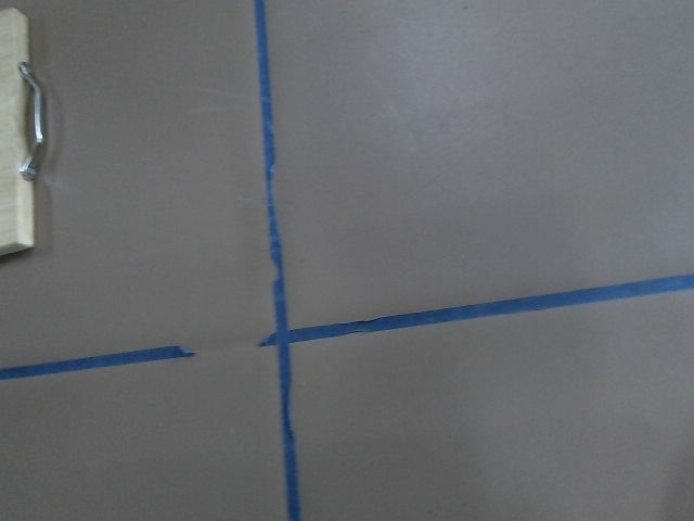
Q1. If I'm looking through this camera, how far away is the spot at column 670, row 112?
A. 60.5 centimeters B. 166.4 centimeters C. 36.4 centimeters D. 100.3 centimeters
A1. C.

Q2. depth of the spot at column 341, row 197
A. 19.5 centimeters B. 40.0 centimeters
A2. B.

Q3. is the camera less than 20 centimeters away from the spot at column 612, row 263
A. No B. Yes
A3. A.

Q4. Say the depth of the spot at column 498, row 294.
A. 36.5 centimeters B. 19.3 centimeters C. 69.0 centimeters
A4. A.

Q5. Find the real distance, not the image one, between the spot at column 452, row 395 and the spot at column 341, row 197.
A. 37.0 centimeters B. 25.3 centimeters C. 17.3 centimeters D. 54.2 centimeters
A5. C.

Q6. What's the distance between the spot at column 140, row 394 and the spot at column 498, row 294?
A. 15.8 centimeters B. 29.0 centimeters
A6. B.

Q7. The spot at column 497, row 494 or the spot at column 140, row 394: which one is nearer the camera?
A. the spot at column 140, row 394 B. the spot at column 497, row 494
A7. B.

